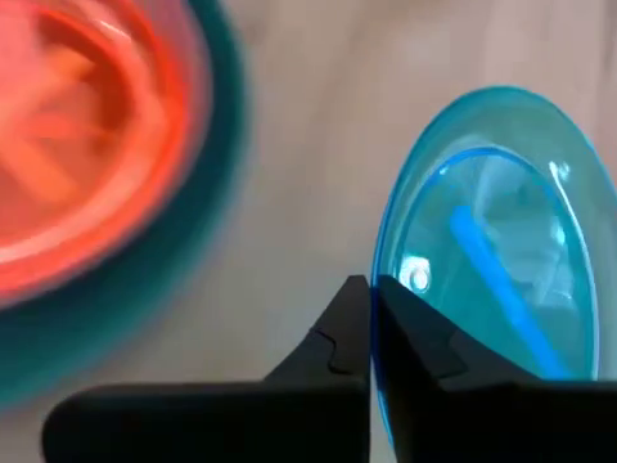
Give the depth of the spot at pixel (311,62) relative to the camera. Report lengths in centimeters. 25.6 centimeters.
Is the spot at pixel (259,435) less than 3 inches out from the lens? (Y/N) Y.
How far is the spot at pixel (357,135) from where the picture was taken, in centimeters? 24.5 centimeters.
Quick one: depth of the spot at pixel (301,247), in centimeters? 21.2 centimeters.
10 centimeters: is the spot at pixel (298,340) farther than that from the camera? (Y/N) Y.
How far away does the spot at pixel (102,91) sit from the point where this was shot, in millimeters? 193 millimeters.
